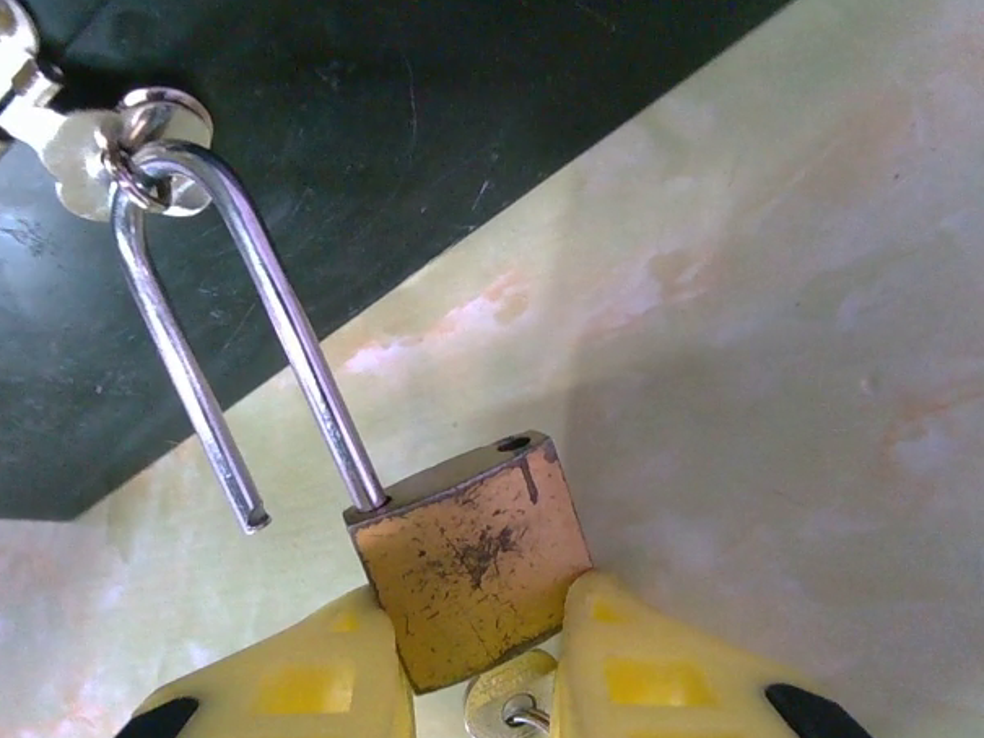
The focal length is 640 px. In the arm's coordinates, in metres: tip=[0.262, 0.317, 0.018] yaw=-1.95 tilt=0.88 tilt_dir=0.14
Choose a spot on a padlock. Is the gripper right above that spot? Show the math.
Padlock: at (467, 555)
Going straight down, the gripper lands at: (509, 620)
Error right in the image ≈ 0.008 m, ignoring height (the point only appears left of the landing spot because of the viewpoint)
Error up in the image ≈ 0.011 m
Image right, in the arm's axes = (cos(yaw), sin(yaw)) = (cos(-1.95), sin(-1.95)) = (-0.370, -0.929)
Image up, in the arm's axes = (-sin(yaw), cos(yaw)) = (0.929, -0.370)
Move = error right · image right + error up · image up = 0.008 · (-0.370, -0.929) + 0.011 · (0.929, -0.370) = (0.007, -0.012) m
Goal = tip + move = (0.262, 0.317) + (0.007, -0.012) = (0.269, 0.305) m
Distance to move = √(0.007² + (-0.012)²) = 0.014 m
Lined up (within 0.02 m)? 0.014 < 0.02, so yes
